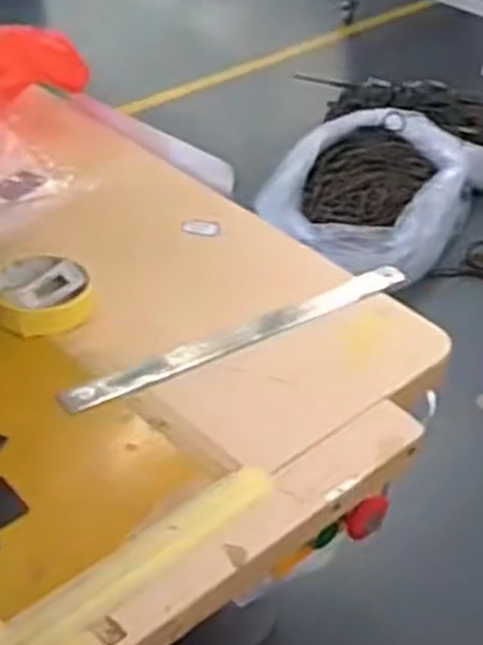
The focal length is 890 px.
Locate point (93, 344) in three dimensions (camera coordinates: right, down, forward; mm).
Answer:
(-119, 18, 723)

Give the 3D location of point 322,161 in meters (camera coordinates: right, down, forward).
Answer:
(0.214, -0.418, 2.329)

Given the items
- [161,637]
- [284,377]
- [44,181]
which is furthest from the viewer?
[44,181]

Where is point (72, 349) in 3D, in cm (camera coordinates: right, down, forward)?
(-13.3, 2.2, 71.2)

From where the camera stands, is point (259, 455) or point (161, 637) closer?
point (161, 637)

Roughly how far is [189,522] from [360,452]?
0.136m

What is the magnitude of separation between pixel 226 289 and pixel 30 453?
25.7 centimetres

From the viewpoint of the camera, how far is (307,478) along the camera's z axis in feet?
1.984

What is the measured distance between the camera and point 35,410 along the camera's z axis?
2.151ft

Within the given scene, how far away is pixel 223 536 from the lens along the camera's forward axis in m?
0.569

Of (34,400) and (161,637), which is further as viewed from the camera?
(34,400)

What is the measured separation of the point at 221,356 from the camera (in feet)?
2.343

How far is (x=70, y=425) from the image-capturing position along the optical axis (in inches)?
25.39

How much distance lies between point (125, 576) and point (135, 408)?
15.5cm

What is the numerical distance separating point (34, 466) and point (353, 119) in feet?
6.322

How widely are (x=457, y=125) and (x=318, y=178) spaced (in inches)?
16.30

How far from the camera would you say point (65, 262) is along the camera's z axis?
30.66 inches

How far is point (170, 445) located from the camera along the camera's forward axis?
0.634m

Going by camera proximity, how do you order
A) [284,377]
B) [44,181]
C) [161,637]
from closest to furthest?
[161,637], [284,377], [44,181]

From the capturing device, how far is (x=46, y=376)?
0.682 metres

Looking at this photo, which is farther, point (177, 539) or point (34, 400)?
point (34, 400)

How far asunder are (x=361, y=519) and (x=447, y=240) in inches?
65.50

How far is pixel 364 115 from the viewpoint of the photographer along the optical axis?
7.492 feet
